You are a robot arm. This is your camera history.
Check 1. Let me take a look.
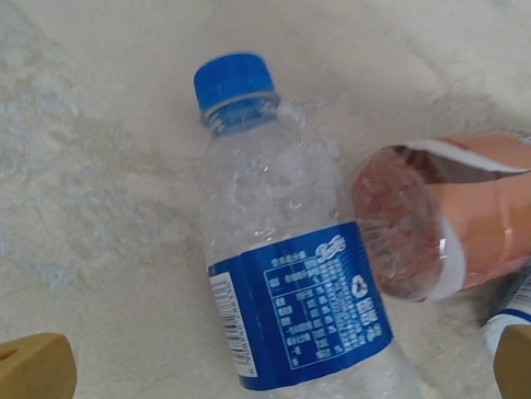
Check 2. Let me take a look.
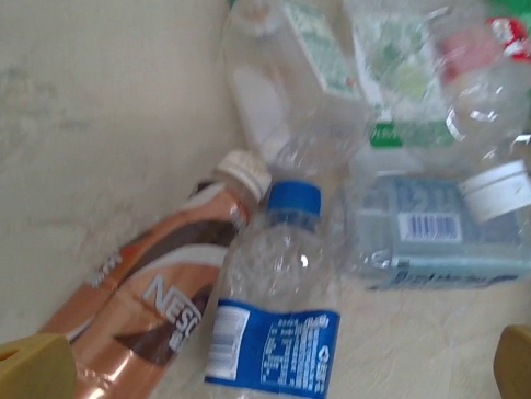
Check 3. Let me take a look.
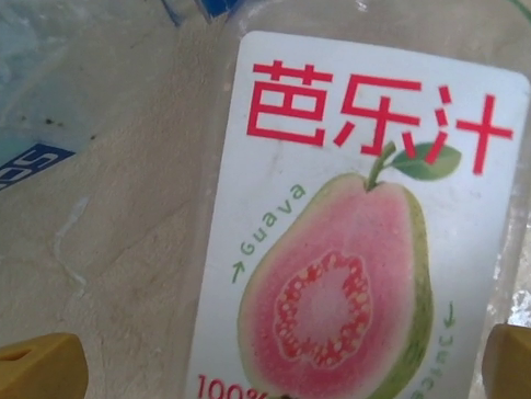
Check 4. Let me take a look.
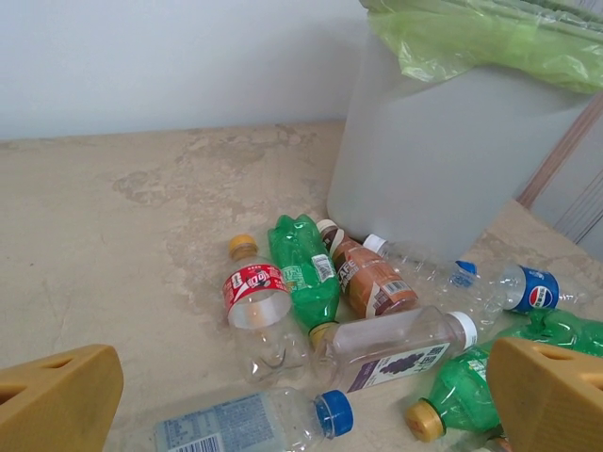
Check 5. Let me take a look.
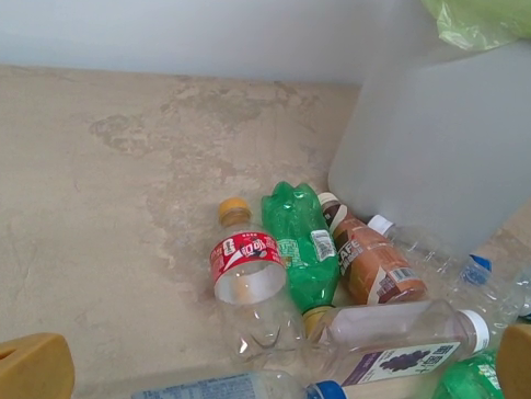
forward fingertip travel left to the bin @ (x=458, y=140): 30 centimetres
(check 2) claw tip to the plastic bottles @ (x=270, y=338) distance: 12 centimetres
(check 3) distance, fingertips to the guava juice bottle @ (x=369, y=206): 4 centimetres
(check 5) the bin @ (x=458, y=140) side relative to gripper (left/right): right
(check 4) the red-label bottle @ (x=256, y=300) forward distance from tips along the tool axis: 19 centimetres
